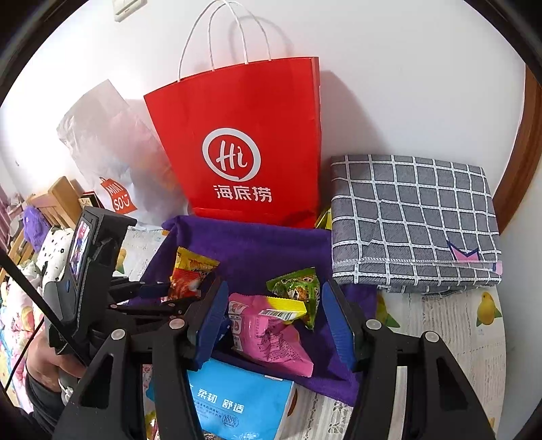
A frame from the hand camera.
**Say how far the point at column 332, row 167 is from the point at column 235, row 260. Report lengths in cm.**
23.2 cm

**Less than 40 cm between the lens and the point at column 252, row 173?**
yes

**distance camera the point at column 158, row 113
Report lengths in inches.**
8.8 in

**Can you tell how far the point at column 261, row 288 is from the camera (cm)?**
29.5 cm

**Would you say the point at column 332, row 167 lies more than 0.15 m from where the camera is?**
yes

